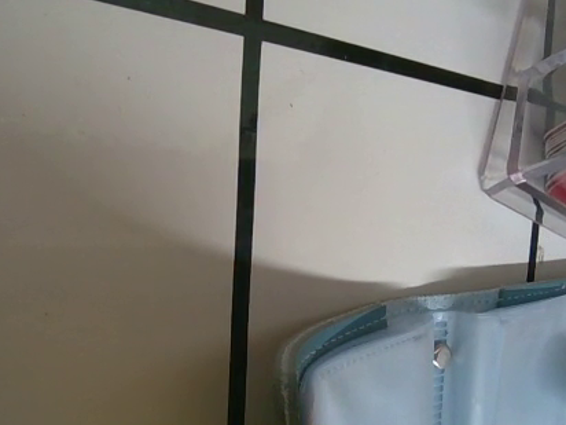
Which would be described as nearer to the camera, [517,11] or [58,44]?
[58,44]

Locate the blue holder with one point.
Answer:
(506, 410)

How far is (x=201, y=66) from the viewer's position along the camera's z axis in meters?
0.102

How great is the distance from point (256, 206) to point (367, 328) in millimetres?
39

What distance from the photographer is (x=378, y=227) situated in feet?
0.419

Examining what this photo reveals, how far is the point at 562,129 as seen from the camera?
0.508 ft

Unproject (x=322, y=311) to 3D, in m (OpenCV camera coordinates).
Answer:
(0.009, 0.022, 0.120)

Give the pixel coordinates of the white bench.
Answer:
(52,205)

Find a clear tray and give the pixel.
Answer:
[519, 134]

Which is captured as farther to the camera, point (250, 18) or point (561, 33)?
point (561, 33)

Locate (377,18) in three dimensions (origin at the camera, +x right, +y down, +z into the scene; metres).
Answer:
(0.021, -0.043, 0.125)

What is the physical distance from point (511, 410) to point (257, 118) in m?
0.111

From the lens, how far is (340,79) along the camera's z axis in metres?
0.120

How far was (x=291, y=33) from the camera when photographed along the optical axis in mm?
113

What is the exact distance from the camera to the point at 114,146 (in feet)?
0.307

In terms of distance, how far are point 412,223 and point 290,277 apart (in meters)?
0.038

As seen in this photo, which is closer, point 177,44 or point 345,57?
point 177,44

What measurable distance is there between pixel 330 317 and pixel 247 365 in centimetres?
2.3

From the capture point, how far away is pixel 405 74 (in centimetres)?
13.1

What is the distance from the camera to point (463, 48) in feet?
0.464
